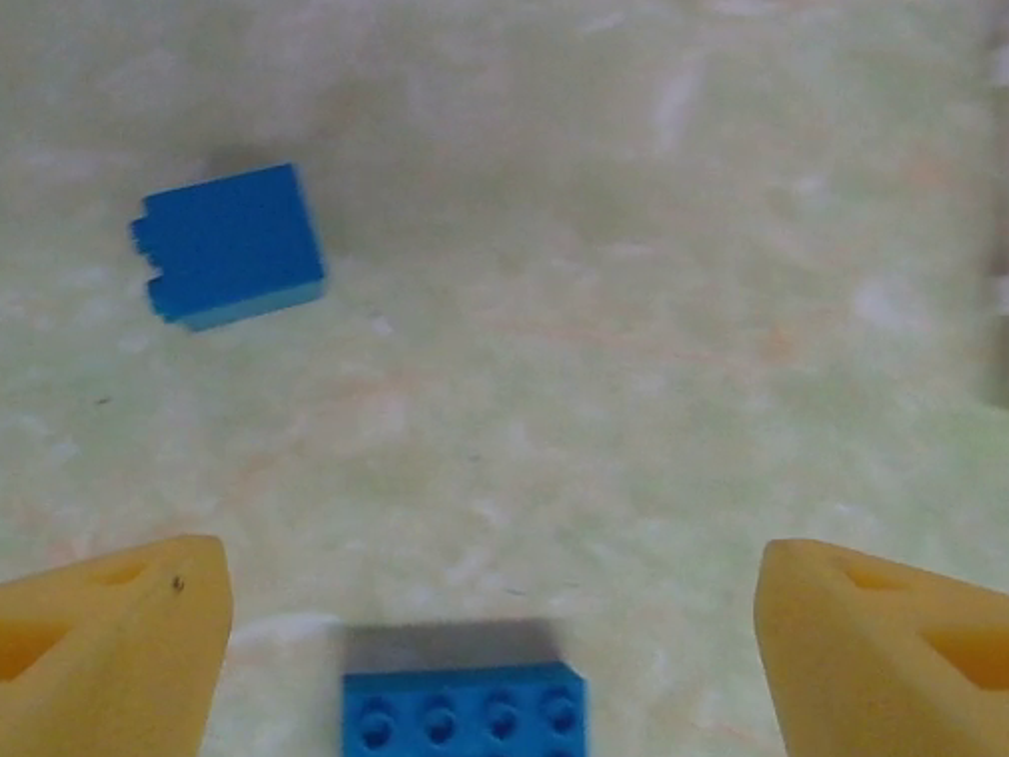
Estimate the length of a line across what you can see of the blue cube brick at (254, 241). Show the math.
Actual size ~ 3.9 cm
Opposite edges: (155, 268), (311, 226)
Size in pixels = sqrt((311 - 155)**2 + (268 - 226)**2) = 162 px
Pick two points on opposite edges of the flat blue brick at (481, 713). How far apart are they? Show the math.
Actual size ~ 6.2 cm
Opposite edges: (342, 713), (584, 713)
Size in pixels = 584 - 342 = 242 px
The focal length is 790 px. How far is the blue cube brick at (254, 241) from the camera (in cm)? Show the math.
Depth = focal length * actual size / size in pixels = 790 * 3.9 / 162 = 19.0 cm
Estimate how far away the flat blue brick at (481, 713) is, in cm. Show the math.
Depth = focal length * actual size / size in pixels = 790 * 6.2 / 242 = 20.2 cm
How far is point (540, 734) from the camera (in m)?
0.202
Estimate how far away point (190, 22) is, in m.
0.236
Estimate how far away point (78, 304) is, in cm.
21.5
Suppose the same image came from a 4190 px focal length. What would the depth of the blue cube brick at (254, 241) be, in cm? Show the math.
Depth = focal length * actual size / size in pixels = 4190 * 3.9 / 162 = 100.9 cm
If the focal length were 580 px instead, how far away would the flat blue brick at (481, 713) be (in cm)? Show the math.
Depth = focal length * actual size / size in pixels = 580 * 6.2 / 242 = 14.9 cm
